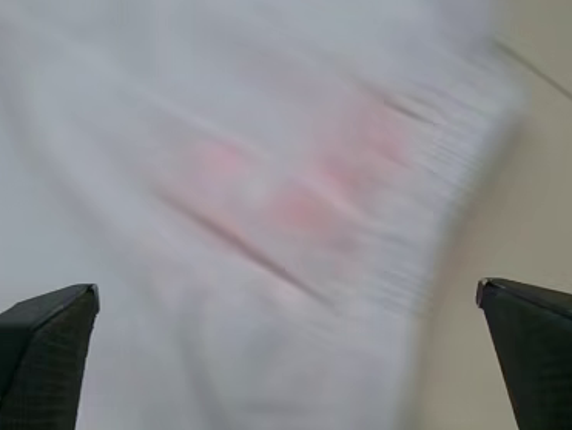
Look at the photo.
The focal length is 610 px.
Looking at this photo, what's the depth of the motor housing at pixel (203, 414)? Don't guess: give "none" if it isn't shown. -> none
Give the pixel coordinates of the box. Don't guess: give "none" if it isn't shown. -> none
